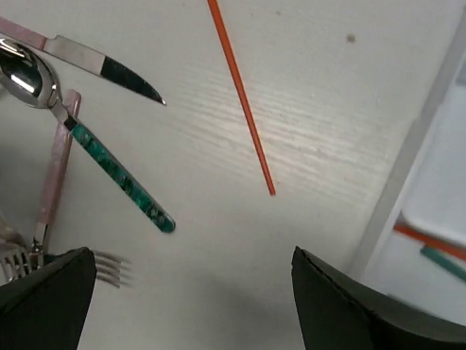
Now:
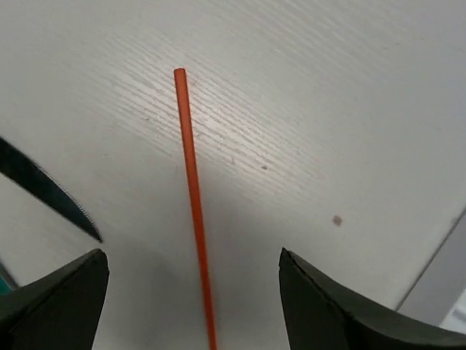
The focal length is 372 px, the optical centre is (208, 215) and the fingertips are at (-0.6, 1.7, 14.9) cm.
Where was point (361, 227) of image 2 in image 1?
[373, 37]
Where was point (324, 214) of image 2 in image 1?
[338, 35]
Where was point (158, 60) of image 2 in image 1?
out of view
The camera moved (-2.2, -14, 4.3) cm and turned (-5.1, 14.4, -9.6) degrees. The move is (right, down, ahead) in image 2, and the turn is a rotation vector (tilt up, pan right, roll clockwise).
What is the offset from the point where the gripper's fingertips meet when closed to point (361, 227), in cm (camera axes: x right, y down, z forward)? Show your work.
In image 1: (373, 37)
Lens distortion: small
With the camera's turn undone = (373, 37) rotated by (5.1, -14.4, 9.6) degrees = (303, 34)
Disparity in y = 34 − 227 = -193 px
Pixels from centre = 34 − 215 = -181 px
Depth = (focal length × move down − pixels from centre × move ahead) / disparity = (372 × (-14) − (-181) × 4.3) / (-193) = (-5208 − (-778.3)) / (-193) = -4429.7 / (-193) = 23.0 cm
Right of the camera = (x − centre x) × depth / focal length = (361 − 208) × 23.0 / 372 = 9.5 cm
Down from the camera = (y − centre y) × depth / focal length = (227 − 215) × 23.0 / 372 = 0.7 cm
From the fingertips = (right, down, depth) − fingertips = (9.5, 0.7, 23.0) − (-0.6, 1.7, 14.9) = (10.1, -1.0, 8.1) cm
Would the fingertips close on that exact spot? no
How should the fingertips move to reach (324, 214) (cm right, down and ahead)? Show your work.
In image 1: (338, 35)
Lens distortion: small
With the camera's turn undone = (338, 35) rotated by (5.1, -14.4, 9.6) degrees = (273, 22)
Disparity in y = 22 − 214 = -192 px
Pixels from centre = 22 − 215 = -193 px
Depth = (focal length × move down − pixels from centre × move ahead) / disparity = (372 × (-14) − (-193) × 4.3) / (-192) = (-5208 − (-829.9)) / (-192) = -4378.1 / (-192) = 22.8 cm
Right of the camera = (x − centre x) × depth / focal length = (324 − 208) × 22.8 / 372 = 7.1 cm
Down from the camera = (y − centre y) × depth / focal length = (214 − 215) × 22.8 / 372 = -0.1 cm
From the fingertips = (right, down, depth) − fingertips = (7.1, -0.1, 22.8) − (-0.6, 1.7, 14.9) = (7.7, -1.8, 7.9) cm
Would the fingertips close on that exact spot? no
